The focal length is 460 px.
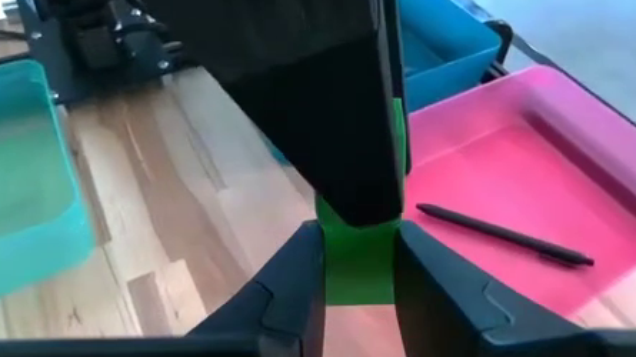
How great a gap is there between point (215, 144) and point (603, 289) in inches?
13.83

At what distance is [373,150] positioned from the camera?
0.260 ft

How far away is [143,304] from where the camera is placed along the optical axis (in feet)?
1.11

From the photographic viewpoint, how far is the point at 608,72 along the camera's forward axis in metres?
1.98

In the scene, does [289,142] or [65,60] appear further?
[65,60]

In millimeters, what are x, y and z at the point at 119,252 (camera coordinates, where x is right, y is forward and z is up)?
(-155, 362, -57)

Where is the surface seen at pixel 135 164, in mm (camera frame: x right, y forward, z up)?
(-166, 419, 13)

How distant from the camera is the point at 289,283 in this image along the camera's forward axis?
0.243 ft

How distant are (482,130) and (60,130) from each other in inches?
16.21

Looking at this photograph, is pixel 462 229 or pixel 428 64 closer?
pixel 462 229

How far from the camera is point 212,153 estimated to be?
0.43 meters

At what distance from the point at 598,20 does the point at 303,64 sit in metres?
2.71

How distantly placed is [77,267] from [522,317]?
0.36 metres

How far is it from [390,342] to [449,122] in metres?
0.20

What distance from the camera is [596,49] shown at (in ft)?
6.85

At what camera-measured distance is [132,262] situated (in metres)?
0.36

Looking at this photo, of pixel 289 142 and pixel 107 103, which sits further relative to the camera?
pixel 107 103

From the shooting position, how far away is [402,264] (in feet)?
0.30

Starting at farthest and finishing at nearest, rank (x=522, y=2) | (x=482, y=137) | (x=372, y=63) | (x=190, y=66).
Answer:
1. (x=522, y=2)
2. (x=190, y=66)
3. (x=482, y=137)
4. (x=372, y=63)

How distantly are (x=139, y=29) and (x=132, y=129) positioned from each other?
11.7 cm

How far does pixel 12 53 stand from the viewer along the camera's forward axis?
0.51m

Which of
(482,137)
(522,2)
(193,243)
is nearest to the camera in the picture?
(193,243)

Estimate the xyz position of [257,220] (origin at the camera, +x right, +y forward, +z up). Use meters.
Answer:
(-0.050, 0.390, -0.035)
